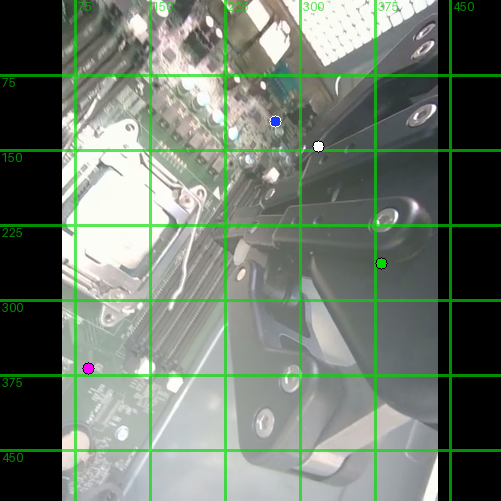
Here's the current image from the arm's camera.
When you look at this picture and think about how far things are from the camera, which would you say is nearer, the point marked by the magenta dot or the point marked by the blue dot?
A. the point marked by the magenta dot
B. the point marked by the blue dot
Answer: A
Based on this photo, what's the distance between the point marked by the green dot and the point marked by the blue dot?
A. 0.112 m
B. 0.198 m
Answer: B
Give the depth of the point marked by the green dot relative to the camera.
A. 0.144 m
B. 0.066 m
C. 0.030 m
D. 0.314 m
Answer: B
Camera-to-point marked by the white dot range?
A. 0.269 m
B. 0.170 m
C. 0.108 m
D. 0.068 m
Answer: C
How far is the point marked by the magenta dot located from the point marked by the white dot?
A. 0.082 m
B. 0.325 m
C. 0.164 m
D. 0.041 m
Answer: C
